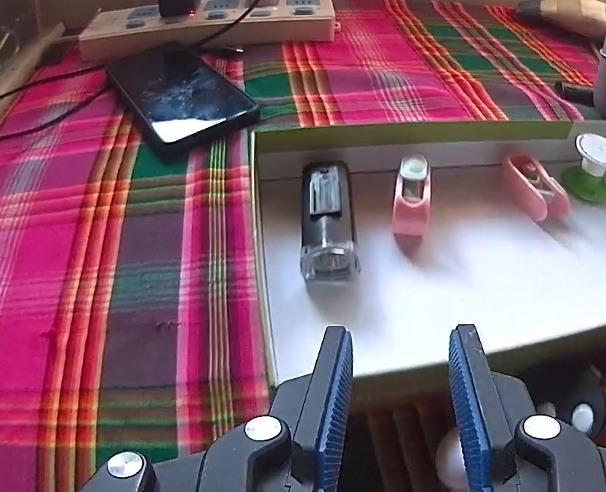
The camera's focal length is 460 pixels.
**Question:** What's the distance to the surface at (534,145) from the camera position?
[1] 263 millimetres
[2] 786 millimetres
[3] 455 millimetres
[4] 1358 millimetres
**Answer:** 1

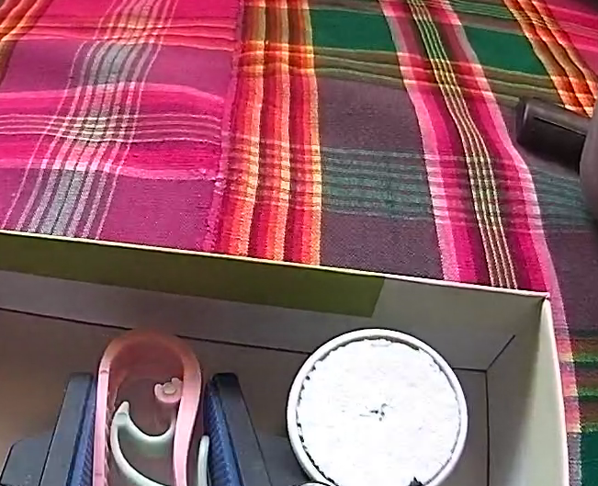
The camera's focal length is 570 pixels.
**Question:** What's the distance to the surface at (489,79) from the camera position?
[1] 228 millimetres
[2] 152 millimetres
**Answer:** 1

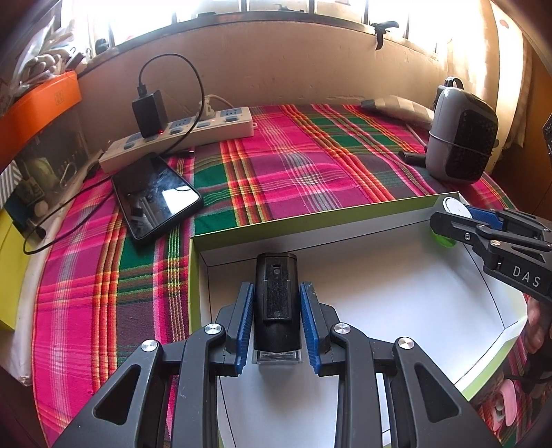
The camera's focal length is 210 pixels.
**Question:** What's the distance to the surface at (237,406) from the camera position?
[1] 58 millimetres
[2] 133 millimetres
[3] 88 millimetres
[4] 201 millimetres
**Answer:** 3

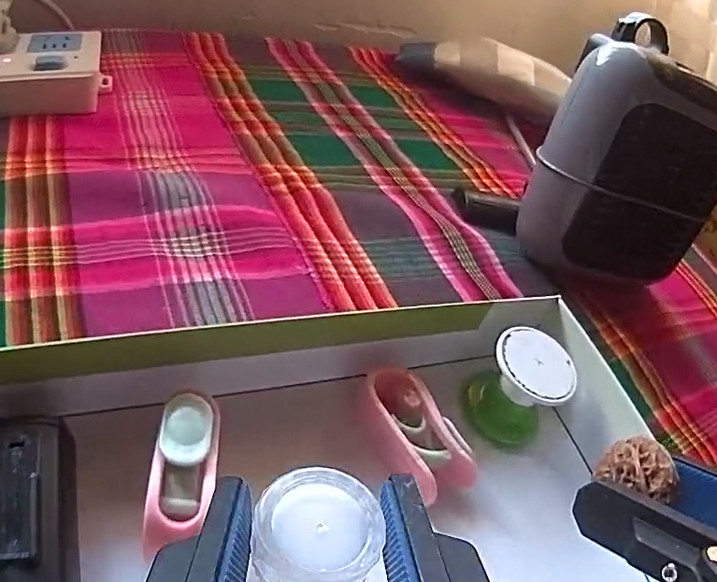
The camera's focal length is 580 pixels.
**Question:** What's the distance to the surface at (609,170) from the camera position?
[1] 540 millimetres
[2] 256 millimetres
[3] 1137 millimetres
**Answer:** 2

